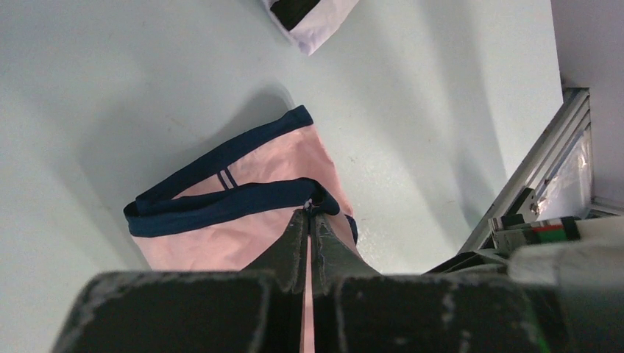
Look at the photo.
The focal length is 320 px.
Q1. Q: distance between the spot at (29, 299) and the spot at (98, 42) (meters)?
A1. Approximately 0.146 m

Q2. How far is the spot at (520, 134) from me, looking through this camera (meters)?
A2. Approximately 0.444 m

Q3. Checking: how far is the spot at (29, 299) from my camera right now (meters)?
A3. Approximately 0.174 m

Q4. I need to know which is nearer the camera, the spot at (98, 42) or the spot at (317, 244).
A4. The spot at (317, 244)

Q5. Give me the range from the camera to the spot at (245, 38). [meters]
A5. Approximately 0.207 m

